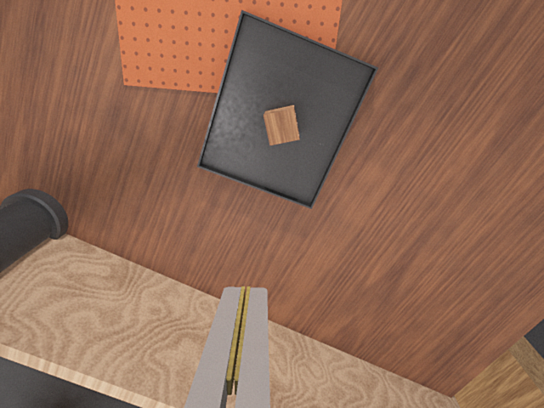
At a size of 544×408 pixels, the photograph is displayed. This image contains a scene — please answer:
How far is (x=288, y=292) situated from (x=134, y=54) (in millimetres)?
406

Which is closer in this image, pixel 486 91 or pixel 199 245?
pixel 486 91

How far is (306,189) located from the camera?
0.433 metres

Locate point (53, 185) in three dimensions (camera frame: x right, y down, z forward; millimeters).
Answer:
(-323, -27, 457)

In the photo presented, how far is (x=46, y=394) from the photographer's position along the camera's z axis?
2.029 meters

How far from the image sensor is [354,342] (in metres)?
0.548

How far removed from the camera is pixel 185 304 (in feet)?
1.581

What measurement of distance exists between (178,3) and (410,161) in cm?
34.5

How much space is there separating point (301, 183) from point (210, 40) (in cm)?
21.0

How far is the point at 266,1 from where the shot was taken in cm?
34.9

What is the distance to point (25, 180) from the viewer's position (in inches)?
17.97

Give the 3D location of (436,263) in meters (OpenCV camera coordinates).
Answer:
(0.252, 0.091, 0.475)

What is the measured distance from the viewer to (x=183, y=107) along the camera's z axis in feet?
1.321

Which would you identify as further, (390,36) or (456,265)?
(456,265)

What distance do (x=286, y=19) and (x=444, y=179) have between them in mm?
291

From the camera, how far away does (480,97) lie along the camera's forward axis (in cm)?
37.9
